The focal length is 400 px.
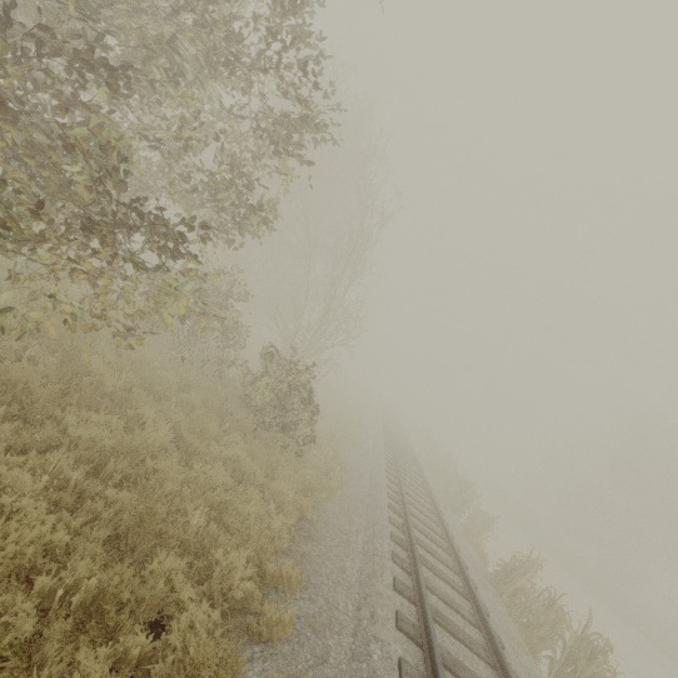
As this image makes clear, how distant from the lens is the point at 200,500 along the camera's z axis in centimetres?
572

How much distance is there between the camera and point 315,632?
459 cm

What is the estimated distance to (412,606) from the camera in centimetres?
635

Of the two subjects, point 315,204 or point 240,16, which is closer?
point 240,16

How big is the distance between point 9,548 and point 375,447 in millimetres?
15906

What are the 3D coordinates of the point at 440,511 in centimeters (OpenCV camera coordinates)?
(368, 618, 1412)

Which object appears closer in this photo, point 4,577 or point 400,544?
point 4,577

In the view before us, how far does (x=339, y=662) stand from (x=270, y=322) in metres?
26.6

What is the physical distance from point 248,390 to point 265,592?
5.72 meters

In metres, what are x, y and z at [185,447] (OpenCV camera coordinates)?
(-2.70, 1.94, 7.20)

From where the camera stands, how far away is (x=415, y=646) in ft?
17.6

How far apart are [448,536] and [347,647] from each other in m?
7.25

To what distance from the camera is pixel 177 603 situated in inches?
173

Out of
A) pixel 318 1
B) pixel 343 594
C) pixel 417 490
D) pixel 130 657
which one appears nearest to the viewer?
pixel 130 657

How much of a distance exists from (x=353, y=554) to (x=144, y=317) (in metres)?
5.26

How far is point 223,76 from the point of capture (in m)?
6.01

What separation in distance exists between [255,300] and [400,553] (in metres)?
20.5

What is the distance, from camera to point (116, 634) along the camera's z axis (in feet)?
11.9

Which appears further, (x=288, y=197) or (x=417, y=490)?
(x=288, y=197)

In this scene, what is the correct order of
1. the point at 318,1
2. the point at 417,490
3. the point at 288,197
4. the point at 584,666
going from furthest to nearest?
the point at 288,197, the point at 417,490, the point at 584,666, the point at 318,1

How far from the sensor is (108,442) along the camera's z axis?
5.38 metres

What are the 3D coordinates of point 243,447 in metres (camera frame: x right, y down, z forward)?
(-2.05, 2.36, 8.73)
